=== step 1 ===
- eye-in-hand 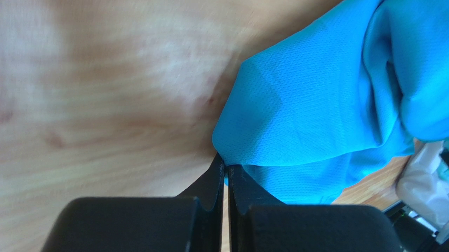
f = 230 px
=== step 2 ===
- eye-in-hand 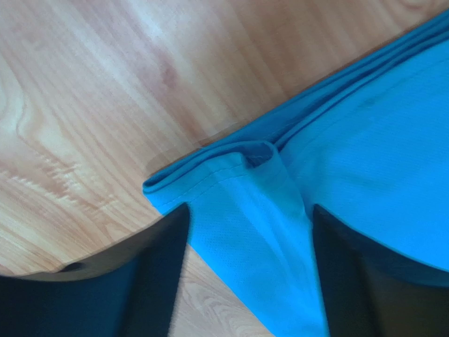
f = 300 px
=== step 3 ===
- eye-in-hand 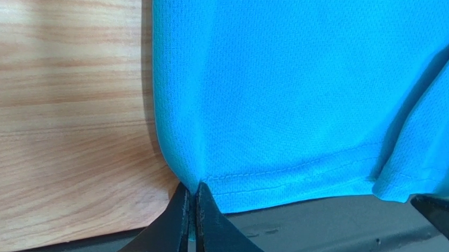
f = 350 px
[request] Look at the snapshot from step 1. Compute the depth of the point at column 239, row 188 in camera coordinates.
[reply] 3.4 inches
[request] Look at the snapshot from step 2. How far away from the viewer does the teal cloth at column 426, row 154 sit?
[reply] 6.4 inches
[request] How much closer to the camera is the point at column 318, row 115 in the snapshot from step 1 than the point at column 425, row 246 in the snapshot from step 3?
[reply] 5.3 inches
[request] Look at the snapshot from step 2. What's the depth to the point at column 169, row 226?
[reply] 4.4 inches
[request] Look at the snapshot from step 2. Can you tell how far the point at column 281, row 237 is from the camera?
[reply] 7.4 inches
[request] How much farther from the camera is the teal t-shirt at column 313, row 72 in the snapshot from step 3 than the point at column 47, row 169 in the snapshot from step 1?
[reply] 1.8 inches
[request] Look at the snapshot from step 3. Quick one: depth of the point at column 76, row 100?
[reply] 4.4 inches
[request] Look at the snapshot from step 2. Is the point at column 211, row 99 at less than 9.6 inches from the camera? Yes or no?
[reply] Yes
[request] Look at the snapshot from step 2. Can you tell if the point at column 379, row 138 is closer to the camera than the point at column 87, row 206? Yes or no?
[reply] Yes
